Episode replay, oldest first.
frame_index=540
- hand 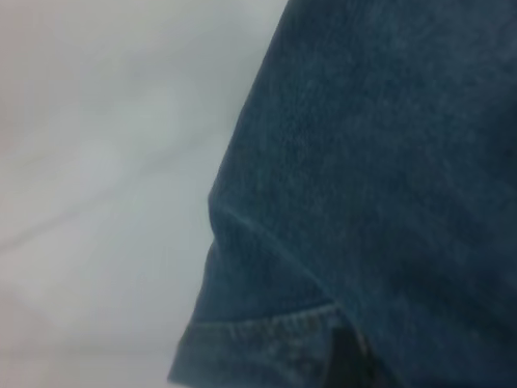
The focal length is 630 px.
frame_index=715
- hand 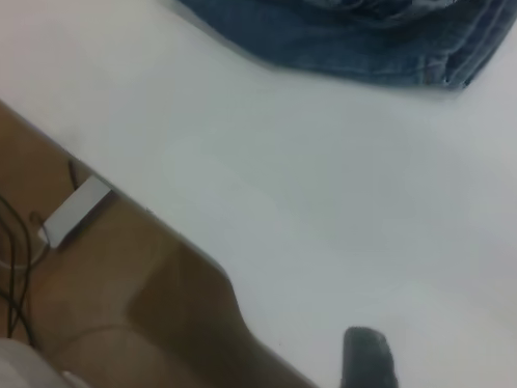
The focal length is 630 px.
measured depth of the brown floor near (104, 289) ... 129.5 cm
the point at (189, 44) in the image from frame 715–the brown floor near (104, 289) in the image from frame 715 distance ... 88.0 cm
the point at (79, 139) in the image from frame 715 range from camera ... 48.5 cm
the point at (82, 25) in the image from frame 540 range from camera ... 30.3 cm
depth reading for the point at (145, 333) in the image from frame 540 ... 29.6 cm
